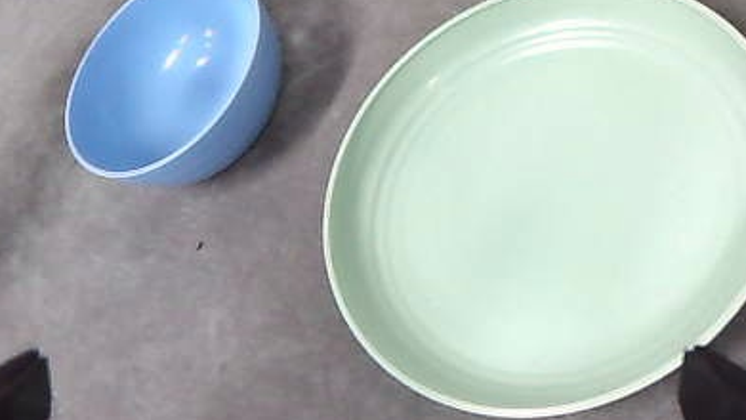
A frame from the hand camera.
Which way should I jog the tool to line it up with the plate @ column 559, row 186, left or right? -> Easy: right.
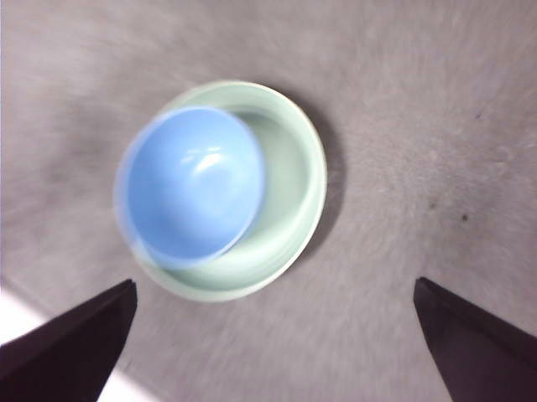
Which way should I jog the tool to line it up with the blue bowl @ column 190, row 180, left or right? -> Easy: left.
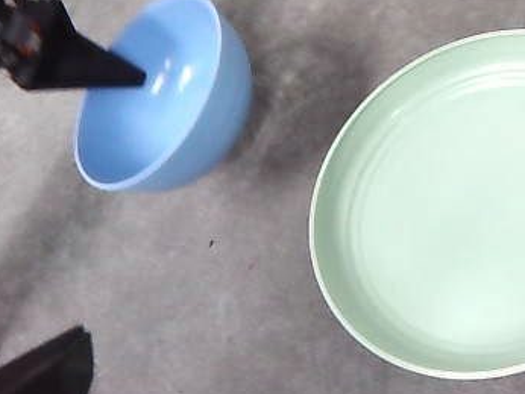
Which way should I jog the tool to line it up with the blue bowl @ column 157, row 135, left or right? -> Easy: left.
